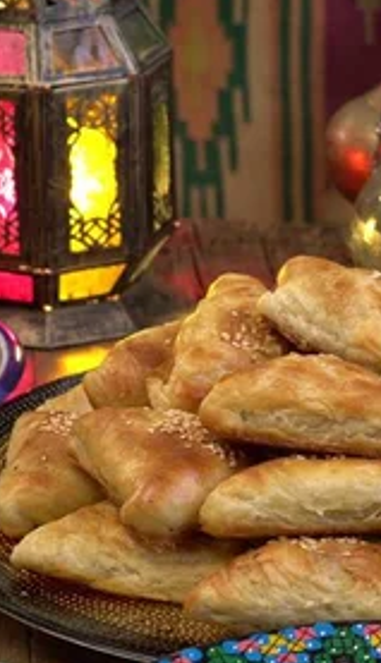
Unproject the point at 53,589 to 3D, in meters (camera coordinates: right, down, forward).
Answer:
(-0.08, 0.16, 1.22)

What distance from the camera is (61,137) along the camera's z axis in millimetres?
1656

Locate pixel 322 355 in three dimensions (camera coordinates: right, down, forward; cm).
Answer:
(9, 2, 126)

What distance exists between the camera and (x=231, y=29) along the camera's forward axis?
115 inches

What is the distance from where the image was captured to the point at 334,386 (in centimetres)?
120

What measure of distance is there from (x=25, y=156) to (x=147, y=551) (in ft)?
1.80

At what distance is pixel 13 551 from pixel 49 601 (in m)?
0.05

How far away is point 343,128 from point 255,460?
0.88 metres

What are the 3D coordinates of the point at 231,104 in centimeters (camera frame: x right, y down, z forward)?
(6, -35, 297)

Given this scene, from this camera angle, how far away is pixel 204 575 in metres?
1.20

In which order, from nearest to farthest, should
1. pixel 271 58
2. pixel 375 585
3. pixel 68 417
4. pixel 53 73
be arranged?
pixel 375 585 < pixel 68 417 < pixel 53 73 < pixel 271 58

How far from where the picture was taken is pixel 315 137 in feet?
9.86

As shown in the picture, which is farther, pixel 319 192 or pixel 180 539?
pixel 319 192

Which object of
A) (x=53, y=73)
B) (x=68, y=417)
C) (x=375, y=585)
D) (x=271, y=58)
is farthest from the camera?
(x=271, y=58)

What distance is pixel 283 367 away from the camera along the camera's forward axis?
1.22m

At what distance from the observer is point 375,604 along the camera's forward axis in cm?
112

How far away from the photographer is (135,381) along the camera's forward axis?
136 cm

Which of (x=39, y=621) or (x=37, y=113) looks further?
(x=37, y=113)

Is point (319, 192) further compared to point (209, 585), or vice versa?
point (319, 192)

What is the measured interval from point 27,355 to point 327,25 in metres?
1.39

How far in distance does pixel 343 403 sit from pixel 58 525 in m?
0.19

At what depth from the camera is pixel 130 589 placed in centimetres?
120

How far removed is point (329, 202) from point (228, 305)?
1736mm
